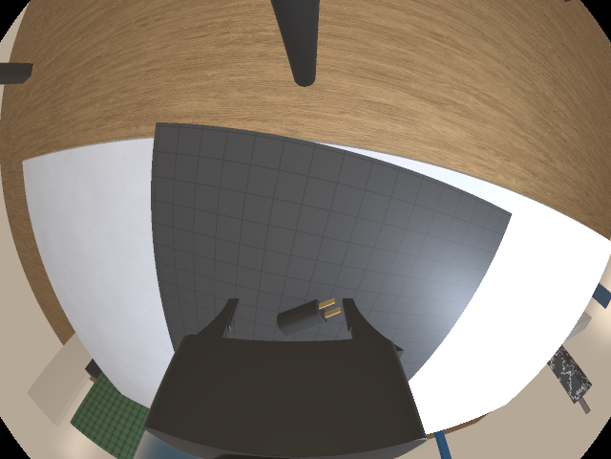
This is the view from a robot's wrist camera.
Seen from the gripper's frame, the fingertips reach the plug by moving eleven millimetres to the right, thirty-six millimetres down and twenty millimetres forward.
Counting only the direction the gripper points, the surface at (294, 330) is ahead of the jaw tips by nineteen millimetres.
The surface at (522, 234) lies ahead of the gripper tips, along the gripper axis, by thirty-two millimetres.
To reach the surface at (238, 153), the hand has to go left.
Measured along the approach axis, the fingertips are short of the surface at (238, 153) by forty-five millimetres.
The side offset from the fingertips to the surface at (294, 330) works out to one millimetre to the right.
